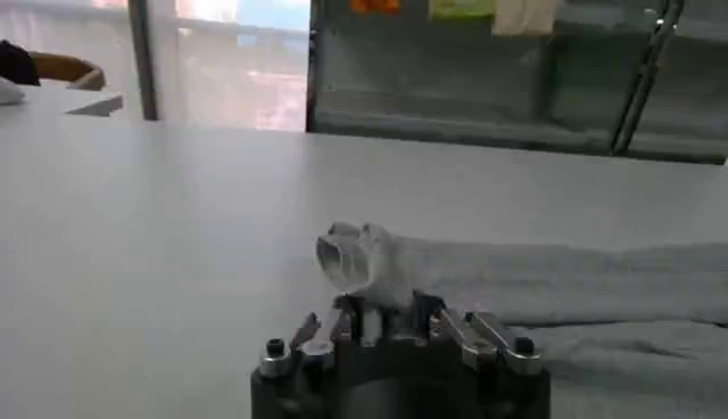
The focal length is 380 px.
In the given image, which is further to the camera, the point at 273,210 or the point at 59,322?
the point at 273,210

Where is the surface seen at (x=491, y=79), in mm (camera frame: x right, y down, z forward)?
(510, -542, 1502)

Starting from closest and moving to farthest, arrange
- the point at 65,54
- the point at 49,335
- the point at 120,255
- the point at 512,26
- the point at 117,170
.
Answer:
the point at 49,335, the point at 120,255, the point at 117,170, the point at 512,26, the point at 65,54

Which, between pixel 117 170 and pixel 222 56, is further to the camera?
pixel 222 56

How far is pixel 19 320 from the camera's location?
19.0cm

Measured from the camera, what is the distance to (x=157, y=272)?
0.782 ft

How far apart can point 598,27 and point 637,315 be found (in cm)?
125.7

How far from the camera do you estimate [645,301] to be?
26.3 cm

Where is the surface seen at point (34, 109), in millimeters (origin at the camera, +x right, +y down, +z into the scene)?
(-495, -156, 557)

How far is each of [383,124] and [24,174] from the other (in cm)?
91.3

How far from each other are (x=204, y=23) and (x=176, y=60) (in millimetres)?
197

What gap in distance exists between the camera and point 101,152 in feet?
1.388

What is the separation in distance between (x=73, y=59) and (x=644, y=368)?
6.097 ft

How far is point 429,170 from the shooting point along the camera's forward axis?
0.498m

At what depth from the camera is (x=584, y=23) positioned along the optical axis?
3.679 ft

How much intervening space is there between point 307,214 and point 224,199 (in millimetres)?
81

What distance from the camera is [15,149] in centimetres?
40.1

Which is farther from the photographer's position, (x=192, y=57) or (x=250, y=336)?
(x=192, y=57)

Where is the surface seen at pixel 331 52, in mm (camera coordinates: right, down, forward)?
(-126, -604, 1403)

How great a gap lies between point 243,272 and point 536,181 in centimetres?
41.4

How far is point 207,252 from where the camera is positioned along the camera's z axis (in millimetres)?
265

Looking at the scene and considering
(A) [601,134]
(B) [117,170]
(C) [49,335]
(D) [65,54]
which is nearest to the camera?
(C) [49,335]

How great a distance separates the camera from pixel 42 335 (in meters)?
0.183
